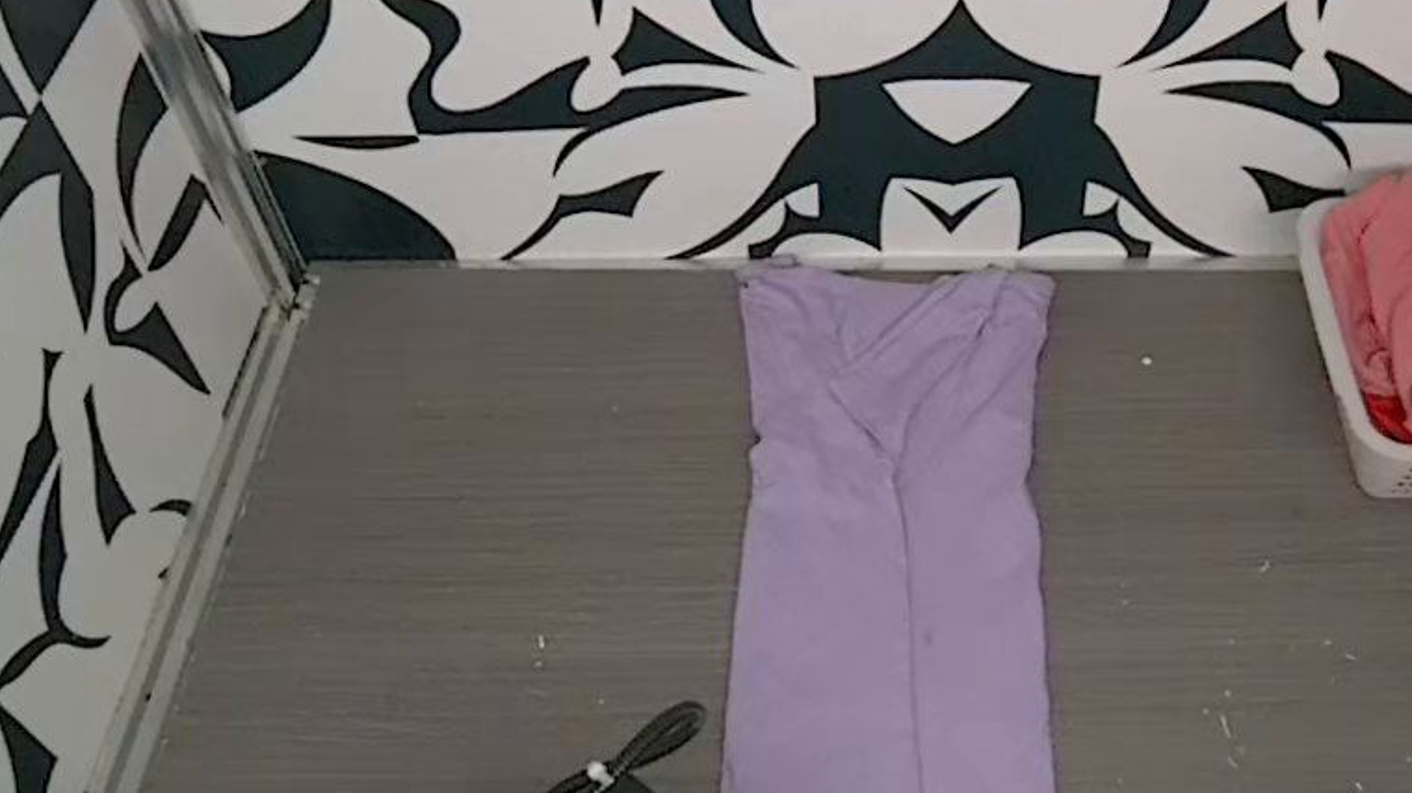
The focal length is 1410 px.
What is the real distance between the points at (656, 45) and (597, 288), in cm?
22.6
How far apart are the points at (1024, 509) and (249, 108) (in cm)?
70.6
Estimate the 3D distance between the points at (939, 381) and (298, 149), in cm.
57.8
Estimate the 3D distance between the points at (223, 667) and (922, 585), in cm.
51.7
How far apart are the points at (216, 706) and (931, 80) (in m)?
0.72
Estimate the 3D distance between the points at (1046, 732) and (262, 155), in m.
0.81
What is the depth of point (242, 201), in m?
1.19
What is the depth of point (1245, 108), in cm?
117.8
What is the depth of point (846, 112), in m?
1.16
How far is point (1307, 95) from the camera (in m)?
1.16
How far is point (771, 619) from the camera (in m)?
1.01
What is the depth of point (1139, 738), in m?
0.95
